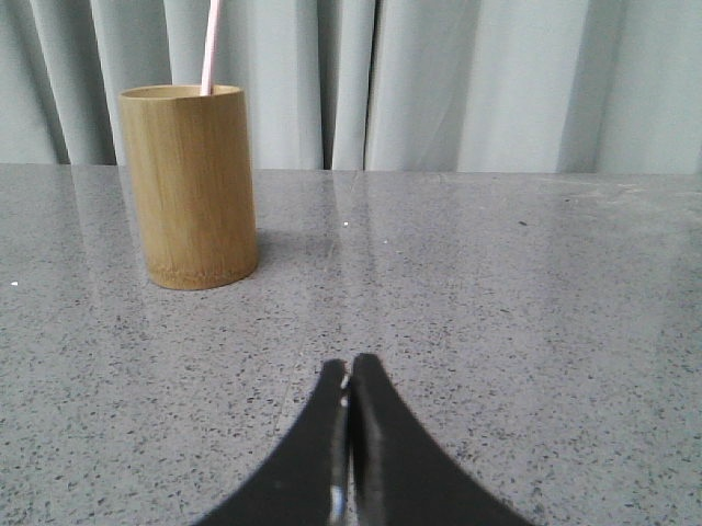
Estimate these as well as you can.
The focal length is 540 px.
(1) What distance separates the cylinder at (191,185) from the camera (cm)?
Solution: 34.0 cm
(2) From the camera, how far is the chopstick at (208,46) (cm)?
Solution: 38.2 cm
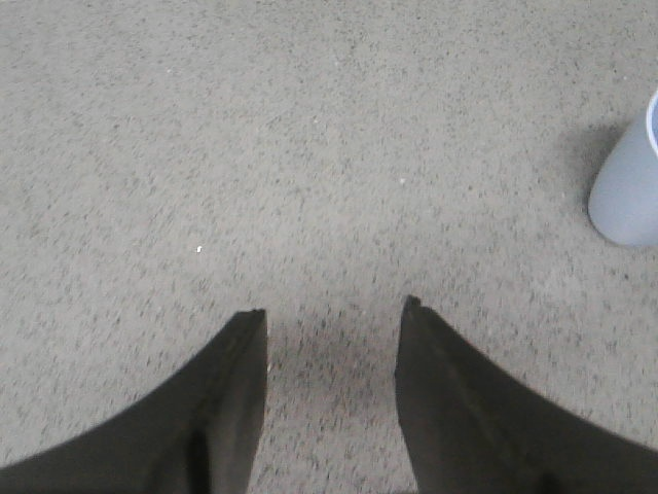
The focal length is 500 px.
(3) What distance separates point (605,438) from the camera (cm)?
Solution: 6.6 cm
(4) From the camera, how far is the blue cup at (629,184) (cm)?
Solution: 28.3 cm
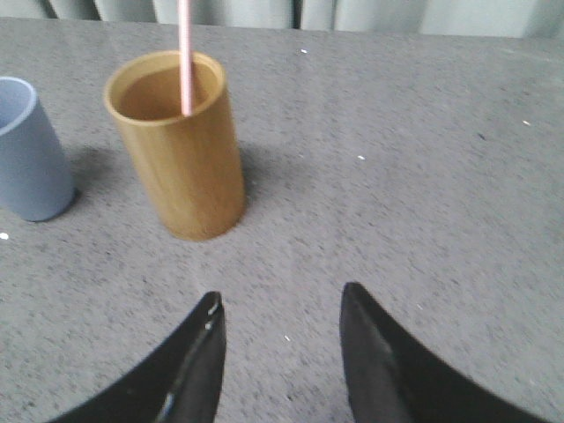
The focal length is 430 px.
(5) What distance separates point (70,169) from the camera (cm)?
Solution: 42.5 cm
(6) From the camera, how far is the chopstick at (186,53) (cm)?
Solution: 30.7 cm
